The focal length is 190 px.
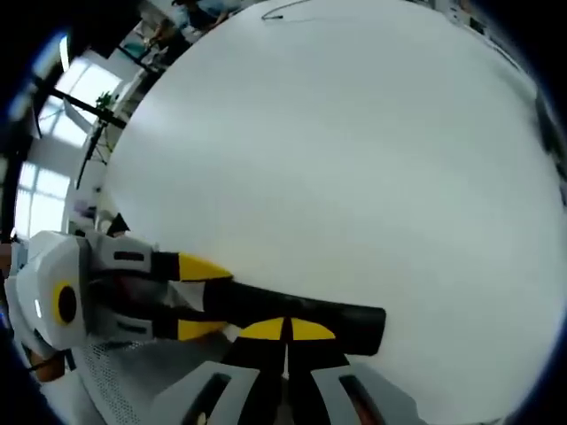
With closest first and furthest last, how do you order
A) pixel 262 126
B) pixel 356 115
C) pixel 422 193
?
pixel 422 193
pixel 356 115
pixel 262 126

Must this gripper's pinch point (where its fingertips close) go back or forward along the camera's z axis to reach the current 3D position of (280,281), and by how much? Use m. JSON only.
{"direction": "forward", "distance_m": 0.024}

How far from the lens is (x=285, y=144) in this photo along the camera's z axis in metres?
0.171

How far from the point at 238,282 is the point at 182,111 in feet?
1.057

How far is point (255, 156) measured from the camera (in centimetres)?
18.0

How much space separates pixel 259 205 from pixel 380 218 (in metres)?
0.105

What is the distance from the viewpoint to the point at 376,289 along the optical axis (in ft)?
0.413

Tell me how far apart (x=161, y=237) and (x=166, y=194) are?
6.2 cm

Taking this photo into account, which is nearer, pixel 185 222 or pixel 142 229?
pixel 185 222

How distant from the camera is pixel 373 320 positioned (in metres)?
0.115

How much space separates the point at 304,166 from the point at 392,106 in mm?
118

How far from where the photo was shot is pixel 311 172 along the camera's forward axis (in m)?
0.158

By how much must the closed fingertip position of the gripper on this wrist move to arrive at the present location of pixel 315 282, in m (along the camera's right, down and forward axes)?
(0.013, -0.013, 0.015)

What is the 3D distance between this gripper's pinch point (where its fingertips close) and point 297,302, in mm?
6

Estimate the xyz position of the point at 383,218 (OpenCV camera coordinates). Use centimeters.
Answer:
(7.6, -0.9, 13.2)

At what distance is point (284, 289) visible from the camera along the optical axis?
150 millimetres

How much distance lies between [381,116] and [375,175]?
70 millimetres

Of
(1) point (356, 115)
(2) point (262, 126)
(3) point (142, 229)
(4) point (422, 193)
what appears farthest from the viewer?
(3) point (142, 229)

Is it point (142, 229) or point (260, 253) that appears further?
point (142, 229)

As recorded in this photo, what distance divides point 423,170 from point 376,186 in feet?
0.159

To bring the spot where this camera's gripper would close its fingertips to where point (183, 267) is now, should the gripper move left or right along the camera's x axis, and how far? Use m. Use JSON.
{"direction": "left", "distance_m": 0.087}

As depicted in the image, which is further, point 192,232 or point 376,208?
point 192,232

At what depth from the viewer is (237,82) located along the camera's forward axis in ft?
0.723

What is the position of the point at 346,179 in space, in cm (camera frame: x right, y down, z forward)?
(5.1, -4.2, 14.6)

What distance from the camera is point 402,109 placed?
134 millimetres

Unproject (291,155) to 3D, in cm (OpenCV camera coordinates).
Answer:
(0.6, -7.0, 16.7)

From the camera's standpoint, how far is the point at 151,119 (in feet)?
1.056
